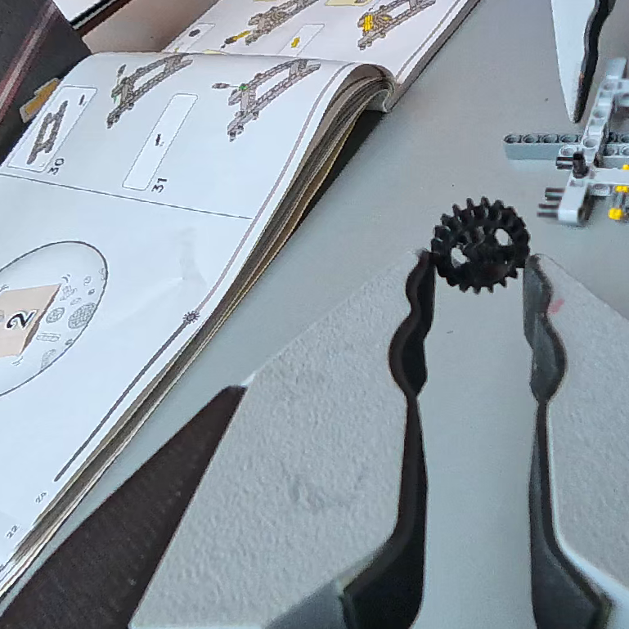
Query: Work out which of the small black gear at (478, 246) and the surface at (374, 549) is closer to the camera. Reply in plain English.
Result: The closer one is the surface at (374, 549).
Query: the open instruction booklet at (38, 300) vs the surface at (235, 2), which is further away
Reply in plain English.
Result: It would be the surface at (235, 2).
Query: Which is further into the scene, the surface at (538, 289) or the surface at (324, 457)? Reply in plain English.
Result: The surface at (538, 289) is the farther one.
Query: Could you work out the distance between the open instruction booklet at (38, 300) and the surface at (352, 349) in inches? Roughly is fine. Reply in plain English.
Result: My estimate is 10 in.
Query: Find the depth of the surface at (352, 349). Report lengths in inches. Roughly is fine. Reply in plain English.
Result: I'd estimate 4 in.
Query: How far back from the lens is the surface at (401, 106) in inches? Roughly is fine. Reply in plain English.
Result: About 13 in.
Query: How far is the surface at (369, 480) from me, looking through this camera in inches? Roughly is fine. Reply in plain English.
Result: About 3 in.
